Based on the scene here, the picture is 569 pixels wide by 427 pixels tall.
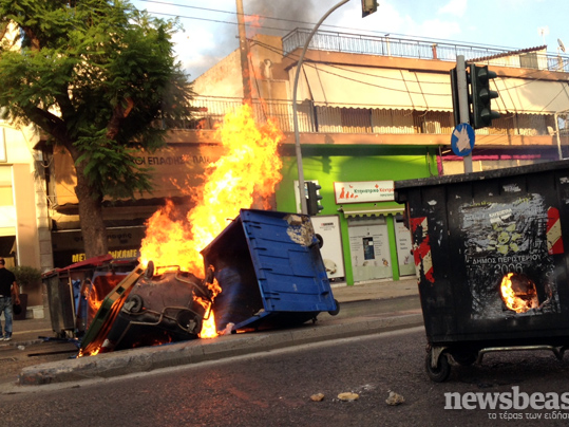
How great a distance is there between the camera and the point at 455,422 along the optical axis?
163 inches

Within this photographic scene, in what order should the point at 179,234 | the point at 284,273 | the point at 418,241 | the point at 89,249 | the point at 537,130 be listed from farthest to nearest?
1. the point at 537,130
2. the point at 89,249
3. the point at 179,234
4. the point at 284,273
5. the point at 418,241

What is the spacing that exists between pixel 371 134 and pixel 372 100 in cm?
132

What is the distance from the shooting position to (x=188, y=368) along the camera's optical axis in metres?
7.51

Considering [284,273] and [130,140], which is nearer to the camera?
[284,273]

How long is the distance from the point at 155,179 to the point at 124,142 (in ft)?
12.8

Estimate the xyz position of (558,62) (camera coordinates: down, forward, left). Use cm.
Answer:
(-720, 2973, -1314)

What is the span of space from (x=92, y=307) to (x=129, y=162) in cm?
561

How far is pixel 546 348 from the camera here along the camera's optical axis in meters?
4.97

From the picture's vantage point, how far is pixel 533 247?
5.08 metres

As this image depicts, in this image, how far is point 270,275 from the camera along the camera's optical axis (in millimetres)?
9025

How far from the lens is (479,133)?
27606 millimetres

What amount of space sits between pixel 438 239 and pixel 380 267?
1918 centimetres

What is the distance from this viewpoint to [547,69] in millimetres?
29453

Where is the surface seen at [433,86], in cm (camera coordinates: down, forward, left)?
(-528, 2583, -618)

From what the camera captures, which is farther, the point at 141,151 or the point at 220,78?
the point at 220,78

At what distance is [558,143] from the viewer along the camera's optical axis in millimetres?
27673

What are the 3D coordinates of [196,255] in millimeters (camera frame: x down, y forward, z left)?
(690, 10316, 1449)

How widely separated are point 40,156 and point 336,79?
10.8 meters

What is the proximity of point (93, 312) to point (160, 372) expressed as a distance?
11.7 ft

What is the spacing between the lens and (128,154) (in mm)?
15358

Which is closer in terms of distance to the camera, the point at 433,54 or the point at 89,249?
the point at 89,249

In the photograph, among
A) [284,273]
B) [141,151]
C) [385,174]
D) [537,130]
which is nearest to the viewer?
[284,273]
